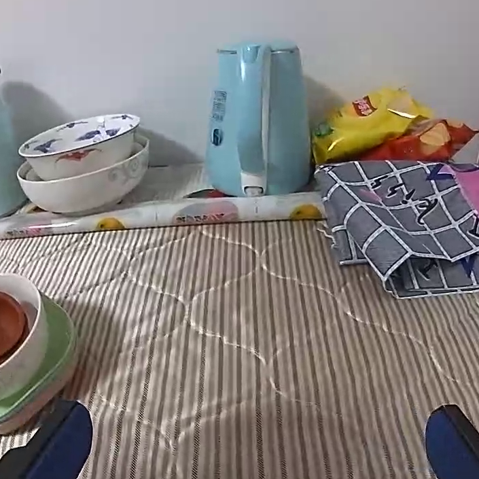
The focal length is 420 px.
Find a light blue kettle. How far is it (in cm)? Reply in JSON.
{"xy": [260, 137], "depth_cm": 43.9}
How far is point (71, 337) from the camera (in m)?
0.327
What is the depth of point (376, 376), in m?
0.343
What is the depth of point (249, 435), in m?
0.304
